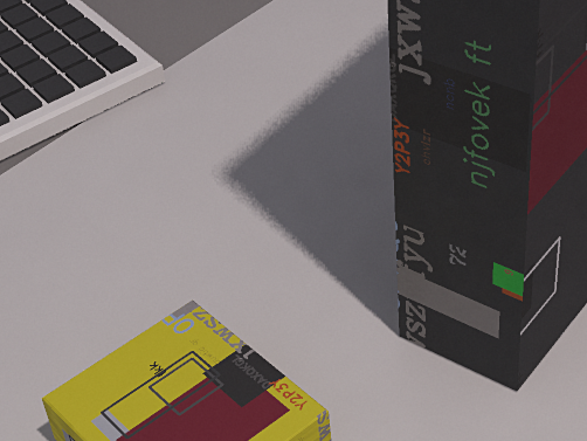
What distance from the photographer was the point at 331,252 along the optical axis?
0.570m

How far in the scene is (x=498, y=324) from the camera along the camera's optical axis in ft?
1.589

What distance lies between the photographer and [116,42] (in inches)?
26.83

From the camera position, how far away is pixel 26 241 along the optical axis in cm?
59.2

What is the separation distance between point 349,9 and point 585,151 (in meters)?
0.279

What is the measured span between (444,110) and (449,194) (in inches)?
1.45

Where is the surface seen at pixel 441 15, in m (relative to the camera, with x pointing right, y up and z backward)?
(0.047, 0.065, -0.411)

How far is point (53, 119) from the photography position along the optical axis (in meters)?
0.645

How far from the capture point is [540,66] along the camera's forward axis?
0.403 metres

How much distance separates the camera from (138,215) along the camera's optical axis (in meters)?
0.600

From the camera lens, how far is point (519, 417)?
0.493 metres

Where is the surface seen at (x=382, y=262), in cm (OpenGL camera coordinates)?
(3.9, -1.9, -56.3)

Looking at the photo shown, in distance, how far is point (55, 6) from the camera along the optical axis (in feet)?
2.344

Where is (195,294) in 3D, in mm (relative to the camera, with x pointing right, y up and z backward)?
(-43, -32, -557)
